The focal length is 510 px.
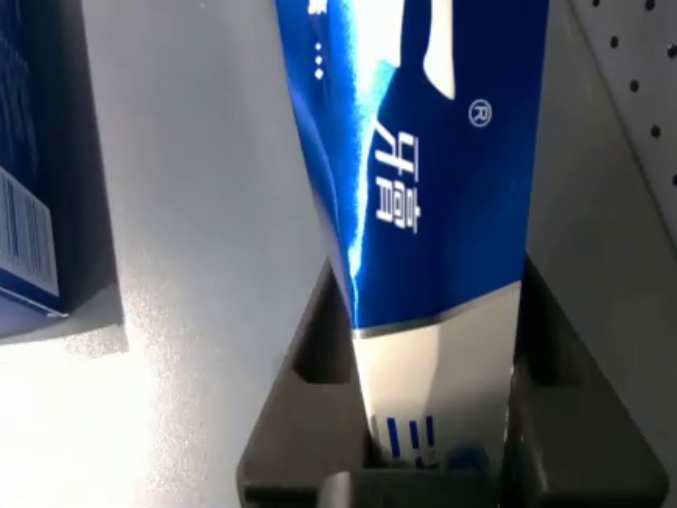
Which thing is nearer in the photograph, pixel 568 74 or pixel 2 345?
pixel 2 345

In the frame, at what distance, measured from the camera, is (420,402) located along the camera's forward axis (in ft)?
0.264

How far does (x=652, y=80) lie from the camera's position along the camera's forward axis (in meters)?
0.226

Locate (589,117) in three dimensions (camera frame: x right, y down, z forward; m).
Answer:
(0.123, -0.067, 0.245)

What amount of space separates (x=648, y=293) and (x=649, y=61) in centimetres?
10.7

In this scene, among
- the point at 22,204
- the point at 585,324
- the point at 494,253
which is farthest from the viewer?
the point at 585,324

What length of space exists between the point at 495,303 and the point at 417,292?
0.49 inches

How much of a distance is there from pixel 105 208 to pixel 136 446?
0.084m

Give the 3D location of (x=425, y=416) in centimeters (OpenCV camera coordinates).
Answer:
(1.4, 2.6, 8.1)

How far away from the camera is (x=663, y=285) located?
0.714 feet

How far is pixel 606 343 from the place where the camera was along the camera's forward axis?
0.675ft

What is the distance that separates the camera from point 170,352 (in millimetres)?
179

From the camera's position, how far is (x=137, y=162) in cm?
20.0

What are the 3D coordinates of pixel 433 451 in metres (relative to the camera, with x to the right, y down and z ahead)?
(0.015, 0.032, 0.083)

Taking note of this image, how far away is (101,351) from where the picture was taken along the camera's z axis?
0.582 ft

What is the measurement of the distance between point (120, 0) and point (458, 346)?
21.6 cm

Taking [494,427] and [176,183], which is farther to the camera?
[176,183]

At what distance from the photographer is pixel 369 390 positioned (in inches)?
3.14

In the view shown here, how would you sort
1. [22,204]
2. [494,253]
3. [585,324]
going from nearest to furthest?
[494,253]
[22,204]
[585,324]

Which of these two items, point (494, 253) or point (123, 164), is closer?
point (494, 253)

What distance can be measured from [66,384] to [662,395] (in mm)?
222

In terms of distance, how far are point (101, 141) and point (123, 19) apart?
0.057 meters

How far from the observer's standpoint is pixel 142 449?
169 mm
